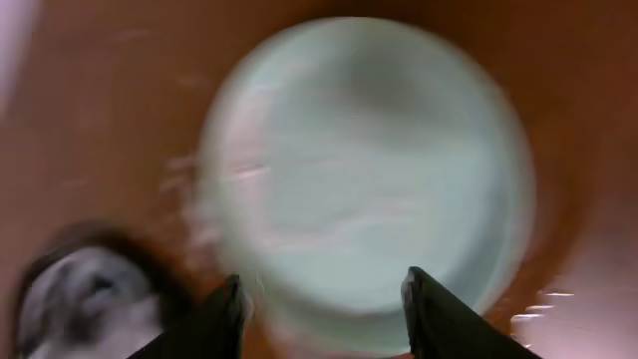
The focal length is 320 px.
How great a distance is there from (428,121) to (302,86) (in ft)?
0.287

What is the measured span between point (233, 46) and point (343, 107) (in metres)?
0.104

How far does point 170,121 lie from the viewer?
0.282 meters

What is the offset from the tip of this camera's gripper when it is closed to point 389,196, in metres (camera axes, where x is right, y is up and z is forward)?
(0.046, 0.023, 0.108)

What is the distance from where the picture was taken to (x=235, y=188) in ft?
0.839

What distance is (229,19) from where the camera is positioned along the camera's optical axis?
24.6cm

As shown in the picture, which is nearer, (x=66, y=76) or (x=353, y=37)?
(x=353, y=37)

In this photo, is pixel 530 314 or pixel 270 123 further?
pixel 270 123

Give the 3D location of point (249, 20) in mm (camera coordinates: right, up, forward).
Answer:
(-49, 117, 239)

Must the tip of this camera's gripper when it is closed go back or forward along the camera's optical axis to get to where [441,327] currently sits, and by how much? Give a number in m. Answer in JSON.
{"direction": "back", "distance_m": 0.027}

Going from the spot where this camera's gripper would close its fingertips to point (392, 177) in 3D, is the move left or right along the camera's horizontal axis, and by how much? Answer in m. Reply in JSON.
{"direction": "right", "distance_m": 0.047}

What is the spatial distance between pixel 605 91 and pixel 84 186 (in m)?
0.437

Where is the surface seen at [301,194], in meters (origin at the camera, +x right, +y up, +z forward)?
(-0.010, -0.012, 0.230)

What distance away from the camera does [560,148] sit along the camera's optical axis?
0.534ft

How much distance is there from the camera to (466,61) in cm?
17.8

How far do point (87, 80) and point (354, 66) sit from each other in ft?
0.948

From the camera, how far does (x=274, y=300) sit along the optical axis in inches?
9.74

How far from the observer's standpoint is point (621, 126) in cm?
15.2

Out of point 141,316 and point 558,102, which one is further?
point 141,316

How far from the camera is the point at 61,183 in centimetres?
36.5

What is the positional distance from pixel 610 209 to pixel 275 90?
20.5 centimetres

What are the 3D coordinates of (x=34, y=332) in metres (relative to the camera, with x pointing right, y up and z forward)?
(-0.345, -0.189, 0.393)

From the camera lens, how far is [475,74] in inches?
6.96

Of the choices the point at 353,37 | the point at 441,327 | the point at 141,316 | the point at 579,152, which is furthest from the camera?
the point at 141,316

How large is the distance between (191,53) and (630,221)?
303 millimetres

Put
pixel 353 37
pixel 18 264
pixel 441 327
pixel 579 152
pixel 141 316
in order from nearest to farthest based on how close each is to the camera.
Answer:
1. pixel 441 327
2. pixel 579 152
3. pixel 353 37
4. pixel 141 316
5. pixel 18 264

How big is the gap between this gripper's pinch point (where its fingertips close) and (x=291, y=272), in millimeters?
149
